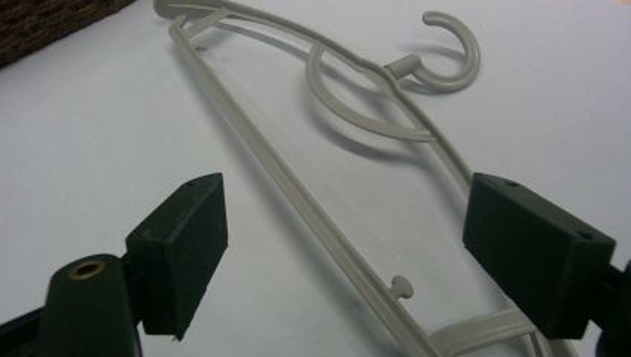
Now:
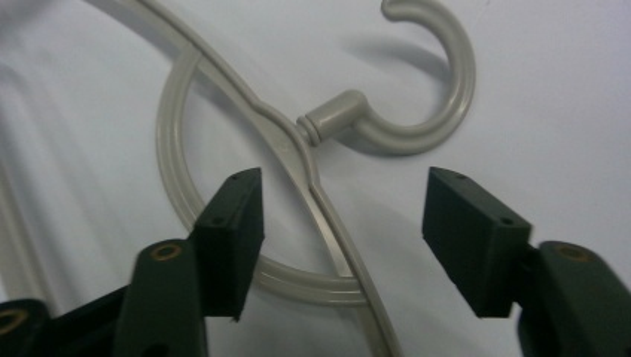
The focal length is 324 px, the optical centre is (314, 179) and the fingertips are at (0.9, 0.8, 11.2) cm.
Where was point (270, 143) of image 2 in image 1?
[366, 86]
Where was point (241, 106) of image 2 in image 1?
[350, 64]
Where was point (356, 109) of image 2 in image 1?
[416, 63]
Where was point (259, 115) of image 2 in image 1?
[361, 67]
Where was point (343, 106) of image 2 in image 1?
[408, 61]
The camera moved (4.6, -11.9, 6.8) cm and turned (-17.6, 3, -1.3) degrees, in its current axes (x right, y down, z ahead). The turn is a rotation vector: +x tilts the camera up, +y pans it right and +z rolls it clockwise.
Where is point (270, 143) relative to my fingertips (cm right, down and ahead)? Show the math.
Match in image 1: (366, 86)
Lens distortion: small
With the camera's turn undone = (366, 86) rotated by (17.6, -3, 1.3) degrees = (359, -34)
Disparity in y = -34 − 143 = -177 px
Pixels from centre = -34 − 179 = -213 px
Depth = (focal length × move down − pixels from centre × move ahead) / disparity = (324 × (-11.9) − (-213) × 6.8) / (-177) = (-3855.6 − (-1448.4)) / (-177) = -2407.2 / (-177) = 13.6 cm
Right of the camera = (x − centre x) × depth / focal length = (270 − 314) × 13.6 / 324 = -1.8 cm
Down from the camera = (y − centre y) × depth / focal length = (143 − 179) × 13.6 / 324 = -1.5 cm
From the fingertips = (right, down, depth) − fingertips = (-1.8, -1.5, 13.6) − (0.9, 0.8, 11.2) = (-2.7, -2.3, 2.4) cm
Between the fingers? no
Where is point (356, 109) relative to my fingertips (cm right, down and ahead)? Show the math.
Match in image 1: (416, 63)
Lens distortion: small
With the camera's turn undone = (416, 63) rotated by (17.6, -3, 1.3) degrees = (418, -62)
Disparity in y = -62 − 109 = -171 px
Pixels from centre = -62 − 179 = -241 px
Depth = (focal length × move down − pixels from centre × move ahead) / disparity = (324 × (-11.9) − (-241) × 6.8) / (-171) = (-3855.6 − (-1638.8)) / (-171) = -2216.8 / (-171) = 13.0 cm
Right of the camera = (x − centre x) × depth / focal length = (356 − 314) × 13.0 / 324 = 1.7 cm
Down from the camera = (y − centre y) × depth / focal length = (109 − 179) × 13.0 / 324 = -2.8 cm
From the fingertips = (right, down, depth) − fingertips = (1.7, -2.8, 13.0) − (0.9, 0.8, 11.2) = (0.8, -3.6, 1.8) cm
Between the fingers? no
